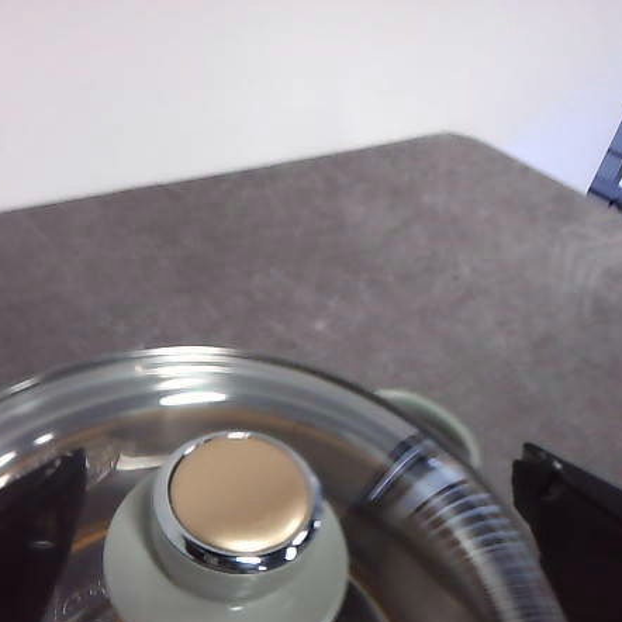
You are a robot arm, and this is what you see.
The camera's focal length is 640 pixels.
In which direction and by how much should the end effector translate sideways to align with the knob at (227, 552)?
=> My estimate is 0.8 inches left.
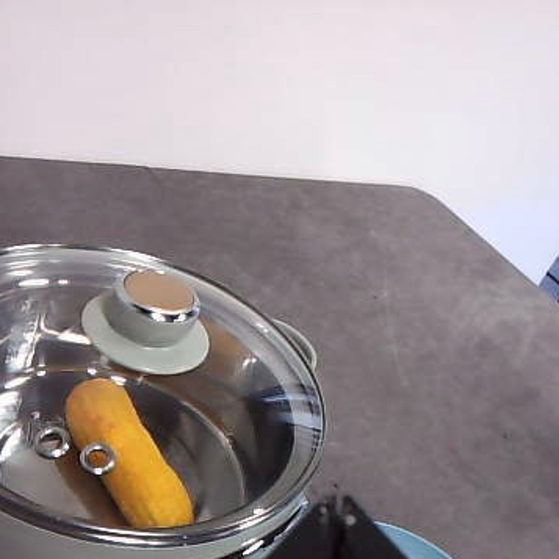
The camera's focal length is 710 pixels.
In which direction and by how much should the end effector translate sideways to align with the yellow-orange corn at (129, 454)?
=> My estimate is 4.9 inches left.
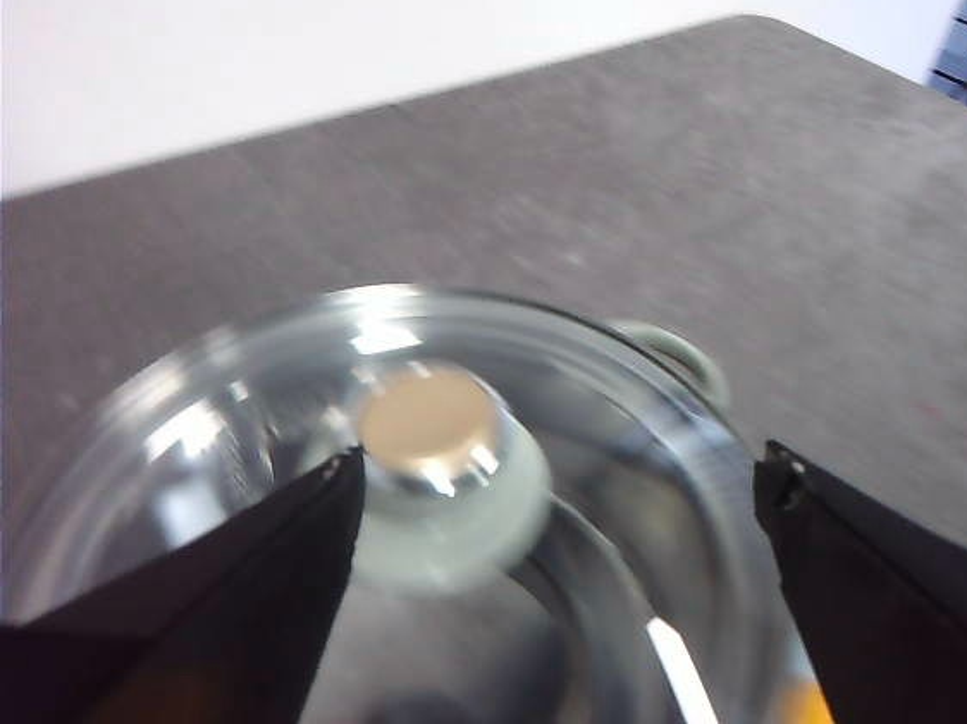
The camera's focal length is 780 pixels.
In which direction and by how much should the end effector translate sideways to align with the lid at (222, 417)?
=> My estimate is 5.1 inches left.
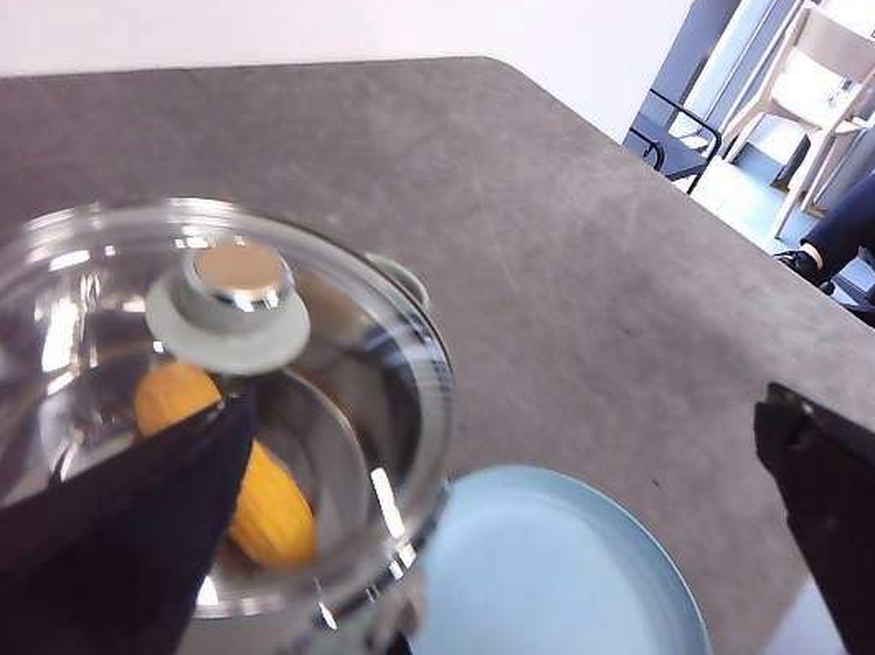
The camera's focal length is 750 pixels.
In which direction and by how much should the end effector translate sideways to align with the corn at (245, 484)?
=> My estimate is 1.3 inches left.
